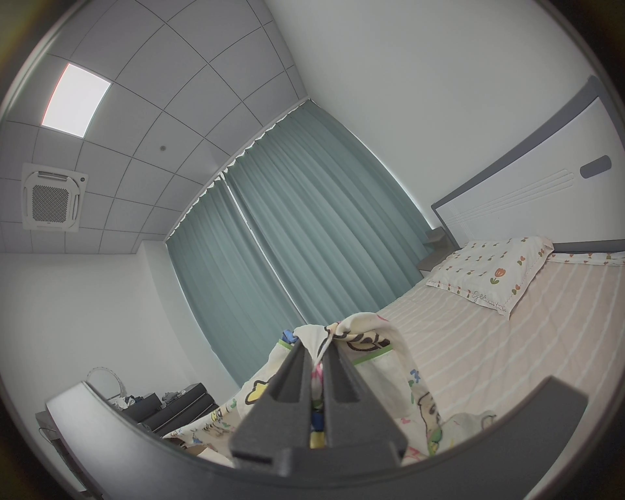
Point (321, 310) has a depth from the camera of 174 centimetres.
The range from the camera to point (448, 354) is 44 centimetres.
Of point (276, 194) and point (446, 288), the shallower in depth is point (446, 288).
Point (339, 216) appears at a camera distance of 171 centimetres.
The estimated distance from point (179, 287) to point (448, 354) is 324 centimetres.
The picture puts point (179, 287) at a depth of 228 centimetres.
